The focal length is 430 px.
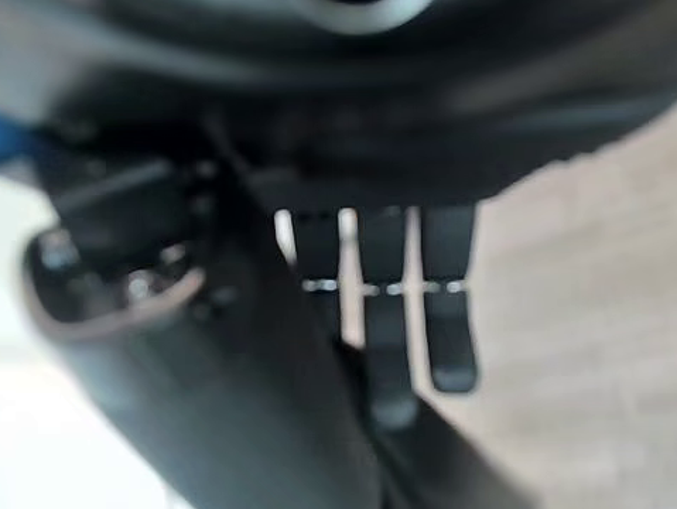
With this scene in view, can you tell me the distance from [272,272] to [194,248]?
0.01 m

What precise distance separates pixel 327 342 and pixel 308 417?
0.01 metres

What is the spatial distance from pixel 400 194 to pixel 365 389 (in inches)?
2.27

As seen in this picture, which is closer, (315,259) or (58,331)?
(58,331)

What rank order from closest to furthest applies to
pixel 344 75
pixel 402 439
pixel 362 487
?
1. pixel 344 75
2. pixel 362 487
3. pixel 402 439

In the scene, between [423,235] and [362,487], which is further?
[423,235]

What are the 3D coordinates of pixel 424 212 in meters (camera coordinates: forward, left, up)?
(0.112, -0.023, 0.011)

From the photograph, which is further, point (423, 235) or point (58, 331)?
point (423, 235)

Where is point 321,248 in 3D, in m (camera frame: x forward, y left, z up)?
(0.124, 0.005, 0.002)

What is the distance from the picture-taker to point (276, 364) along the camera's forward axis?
59 mm

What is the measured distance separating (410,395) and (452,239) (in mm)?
43

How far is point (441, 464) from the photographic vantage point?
0.357ft

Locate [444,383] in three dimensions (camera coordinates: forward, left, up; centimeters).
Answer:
(11.3, -2.9, -3.5)

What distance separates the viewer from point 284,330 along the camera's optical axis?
0.06 metres

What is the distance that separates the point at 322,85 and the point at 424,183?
0.02 metres

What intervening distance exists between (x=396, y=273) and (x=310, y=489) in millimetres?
61

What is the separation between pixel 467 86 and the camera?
0.05 m

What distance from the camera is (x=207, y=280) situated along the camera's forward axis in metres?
0.05

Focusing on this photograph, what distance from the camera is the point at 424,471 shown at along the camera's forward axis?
106 mm

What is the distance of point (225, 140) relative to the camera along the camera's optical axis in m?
0.06

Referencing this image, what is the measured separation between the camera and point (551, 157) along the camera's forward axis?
59 mm

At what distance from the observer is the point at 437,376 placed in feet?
0.37

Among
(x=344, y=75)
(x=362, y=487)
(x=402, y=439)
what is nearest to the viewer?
(x=344, y=75)
